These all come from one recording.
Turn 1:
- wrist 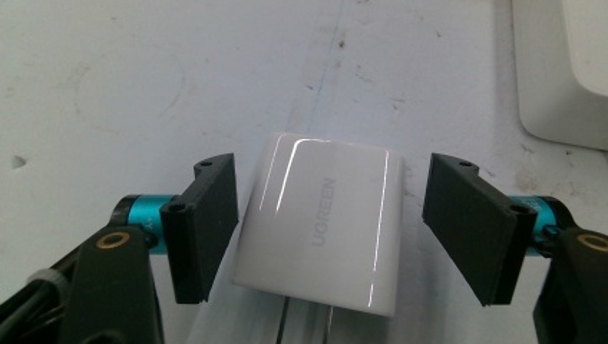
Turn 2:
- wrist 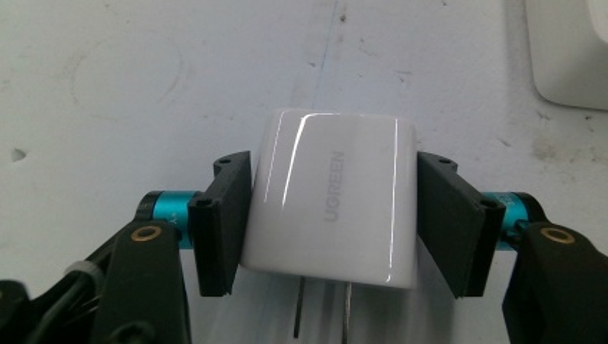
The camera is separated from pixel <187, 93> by 0.13m.
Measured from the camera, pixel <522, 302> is 0.06m away.
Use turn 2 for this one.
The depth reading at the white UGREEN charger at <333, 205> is 0.08m.
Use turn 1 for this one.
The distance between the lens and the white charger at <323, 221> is 0.09m.
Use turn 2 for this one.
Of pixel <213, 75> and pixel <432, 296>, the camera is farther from pixel <213, 75>.
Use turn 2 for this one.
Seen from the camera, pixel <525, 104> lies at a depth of 0.12m.
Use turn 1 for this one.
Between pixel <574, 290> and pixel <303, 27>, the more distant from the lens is pixel <303, 27>.
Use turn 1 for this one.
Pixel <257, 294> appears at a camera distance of 0.11m.
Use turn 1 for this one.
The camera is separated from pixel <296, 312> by 0.11m.
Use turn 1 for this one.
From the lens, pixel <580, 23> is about 0.11m away.
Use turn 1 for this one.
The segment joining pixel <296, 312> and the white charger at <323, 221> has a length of 0.04m.
